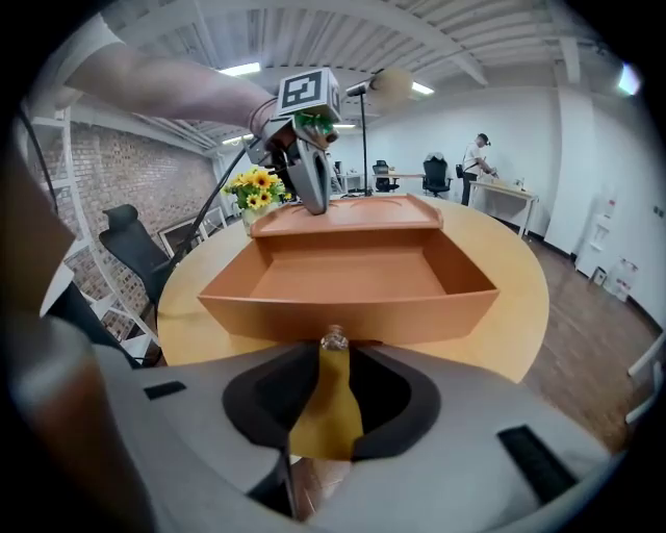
Estimate how far from the lens the surface at (409, 213) is.
A: 74 cm
B: 38 cm
C: 19 cm
D: 145 cm
C
How far back from the lens is the surface at (325, 203)?
A: 15 cm
B: 22 cm
C: 10 cm
B
From the camera, how far is the surface at (252, 284)?
A: 10 cm
B: 19 cm
B
Based on this photo, what's the distance between the surface at (247, 269) and the surface at (409, 213)?
A: 12 cm
B: 7 cm
C: 22 cm
C
Can you tell how far the surface at (281, 147) is from the camera?
A: 10 cm
B: 18 cm
C: 5 cm
B
